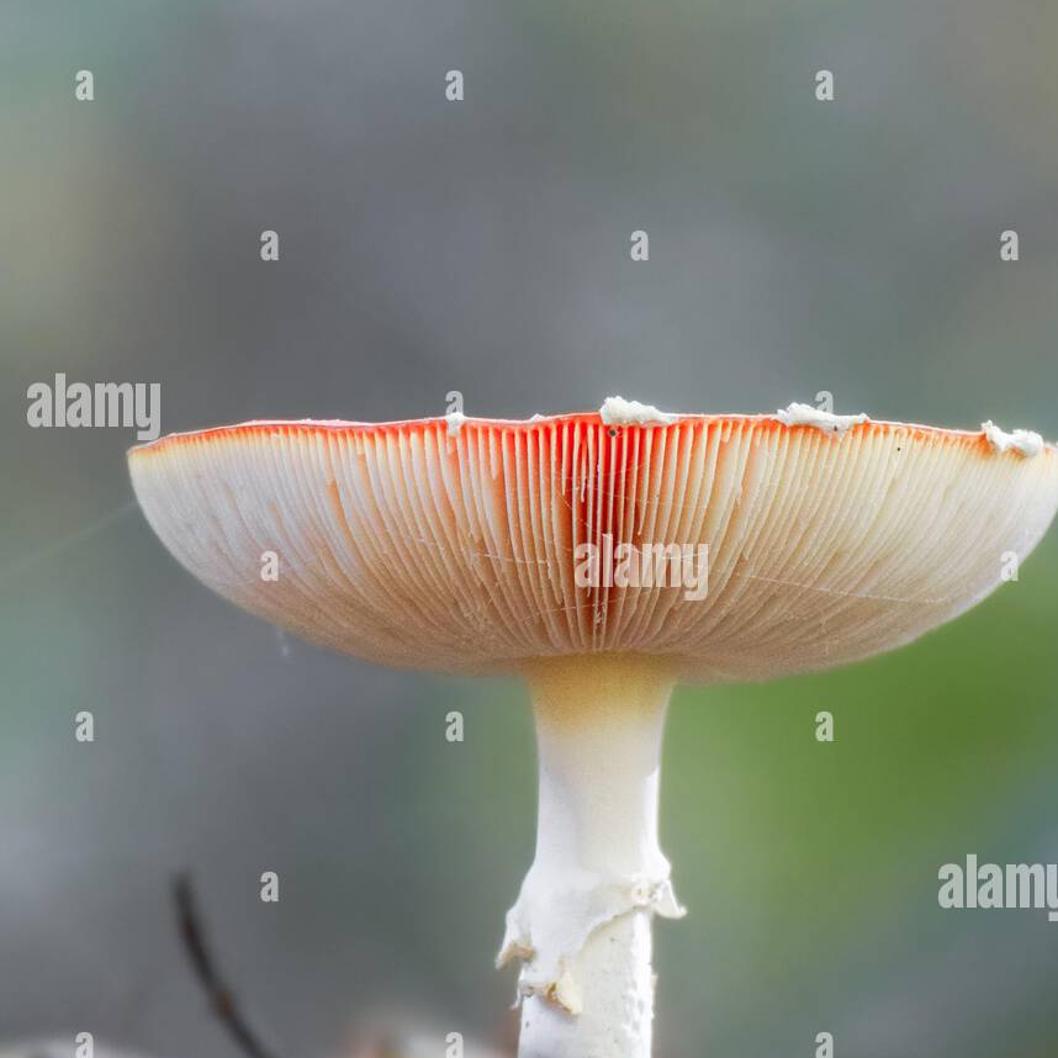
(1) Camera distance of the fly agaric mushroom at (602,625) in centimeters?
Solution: 31.4
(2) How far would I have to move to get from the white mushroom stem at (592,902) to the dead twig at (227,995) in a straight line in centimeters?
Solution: 6.7
